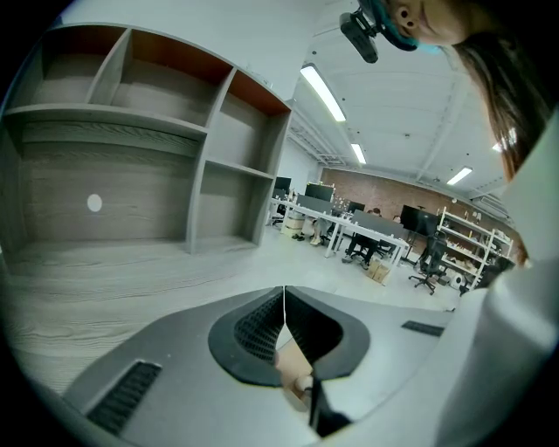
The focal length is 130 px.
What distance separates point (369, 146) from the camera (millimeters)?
Somewhere near 2833 millimeters.

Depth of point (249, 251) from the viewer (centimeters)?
46.1 centimeters or so.

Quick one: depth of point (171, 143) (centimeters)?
29.1 centimeters or so.

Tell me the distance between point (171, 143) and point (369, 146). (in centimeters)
Roughly 414.0 centimeters in a straight line.

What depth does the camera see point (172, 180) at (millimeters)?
Approximately 336 millimeters.

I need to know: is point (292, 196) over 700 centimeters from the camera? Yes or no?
no

